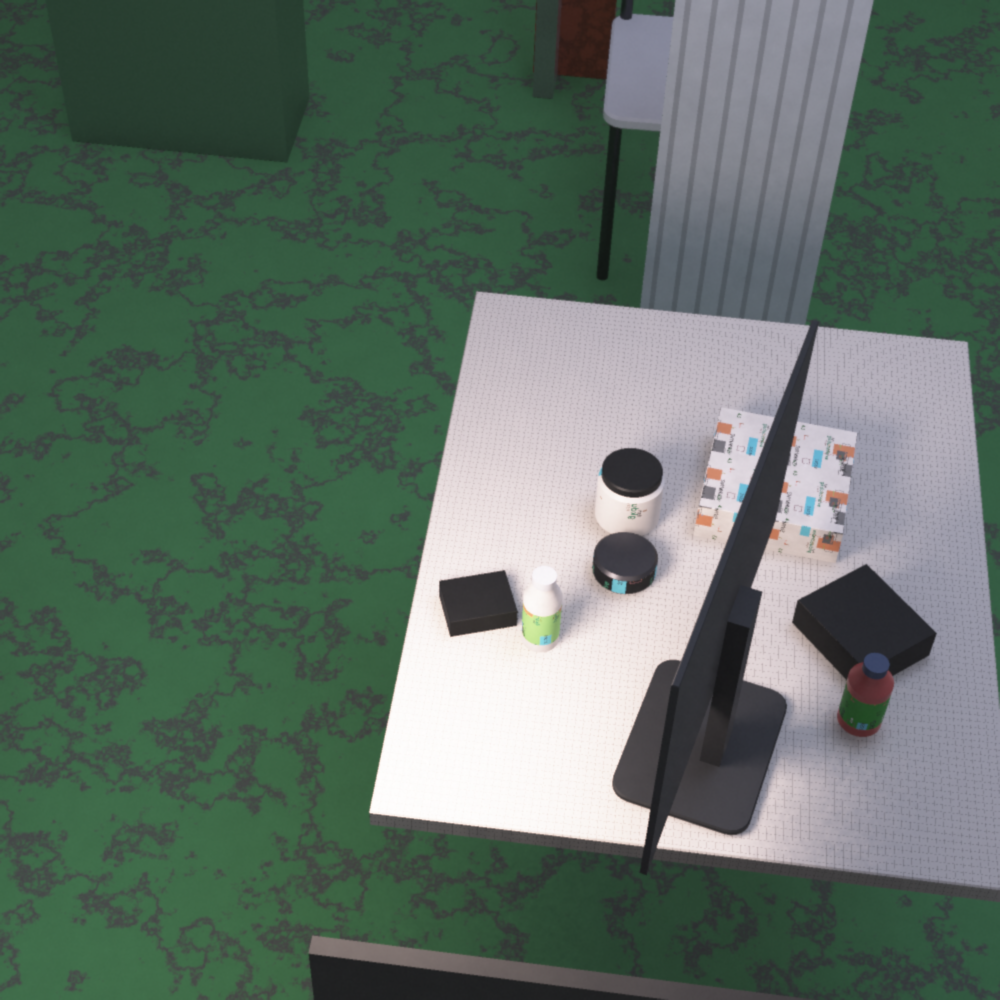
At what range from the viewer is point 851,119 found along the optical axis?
177.26 inches

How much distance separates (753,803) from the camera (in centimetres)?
202.9

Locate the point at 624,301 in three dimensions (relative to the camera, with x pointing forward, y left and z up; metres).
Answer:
(3.991, -0.289, 0.461)

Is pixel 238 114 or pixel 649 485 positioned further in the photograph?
pixel 238 114

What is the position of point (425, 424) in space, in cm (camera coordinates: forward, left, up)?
(370.3, 16.1, 16.3)

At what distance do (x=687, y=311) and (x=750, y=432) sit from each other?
4.029ft

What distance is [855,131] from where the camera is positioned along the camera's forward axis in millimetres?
4467

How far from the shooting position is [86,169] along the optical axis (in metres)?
4.272

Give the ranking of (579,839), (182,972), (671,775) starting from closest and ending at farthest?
(671,775)
(579,839)
(182,972)

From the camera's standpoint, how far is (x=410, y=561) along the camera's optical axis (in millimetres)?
3442

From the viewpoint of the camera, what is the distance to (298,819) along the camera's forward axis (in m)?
3.033

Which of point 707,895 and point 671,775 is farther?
point 707,895

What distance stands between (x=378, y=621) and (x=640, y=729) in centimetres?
130.7

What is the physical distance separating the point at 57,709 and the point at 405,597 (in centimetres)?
69.2

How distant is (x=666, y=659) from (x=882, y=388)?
61.5cm

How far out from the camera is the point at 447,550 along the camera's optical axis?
2294 millimetres

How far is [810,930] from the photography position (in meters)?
2.914
